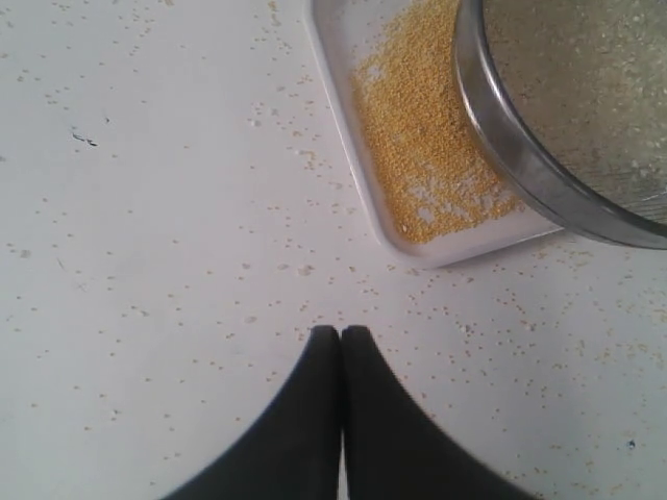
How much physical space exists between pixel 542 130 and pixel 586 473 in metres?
0.202

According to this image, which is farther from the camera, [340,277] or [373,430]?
[340,277]

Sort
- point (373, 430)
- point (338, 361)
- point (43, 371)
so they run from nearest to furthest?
1. point (373, 430)
2. point (338, 361)
3. point (43, 371)

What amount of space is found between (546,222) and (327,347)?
0.257m

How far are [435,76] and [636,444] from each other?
252mm

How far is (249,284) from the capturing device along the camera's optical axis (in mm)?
287

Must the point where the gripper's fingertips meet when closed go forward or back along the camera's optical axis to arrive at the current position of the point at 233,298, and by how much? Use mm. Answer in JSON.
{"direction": "forward", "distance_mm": 165}

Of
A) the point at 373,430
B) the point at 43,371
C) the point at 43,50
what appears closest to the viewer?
the point at 373,430

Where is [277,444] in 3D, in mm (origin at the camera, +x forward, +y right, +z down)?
(71, -8, 30)

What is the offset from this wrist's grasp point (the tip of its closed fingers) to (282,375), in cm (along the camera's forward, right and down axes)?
(16.2, -2.9, 4.9)

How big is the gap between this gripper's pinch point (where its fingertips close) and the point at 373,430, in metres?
0.045

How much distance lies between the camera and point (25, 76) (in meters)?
0.289

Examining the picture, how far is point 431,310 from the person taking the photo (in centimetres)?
30.2

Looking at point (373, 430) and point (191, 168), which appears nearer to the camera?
point (373, 430)

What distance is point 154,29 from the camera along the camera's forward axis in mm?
306

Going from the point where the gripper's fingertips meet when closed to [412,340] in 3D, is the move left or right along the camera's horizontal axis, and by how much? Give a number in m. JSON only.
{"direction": "right", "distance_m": 0.044}

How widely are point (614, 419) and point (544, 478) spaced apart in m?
0.057

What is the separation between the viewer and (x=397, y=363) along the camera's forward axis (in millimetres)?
293

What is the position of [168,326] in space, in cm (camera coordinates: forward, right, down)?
(27.6, -8.8, 5.3)

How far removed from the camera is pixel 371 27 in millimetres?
326

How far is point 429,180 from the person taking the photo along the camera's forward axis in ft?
1.026

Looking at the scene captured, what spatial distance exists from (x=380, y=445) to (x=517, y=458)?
0.263 meters

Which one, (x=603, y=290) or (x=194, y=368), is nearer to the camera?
(x=194, y=368)

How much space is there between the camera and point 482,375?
0.300 metres

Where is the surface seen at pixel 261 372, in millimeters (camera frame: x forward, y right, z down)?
(280, -39, 79)

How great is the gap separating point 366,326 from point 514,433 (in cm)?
10.5

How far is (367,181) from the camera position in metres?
0.304
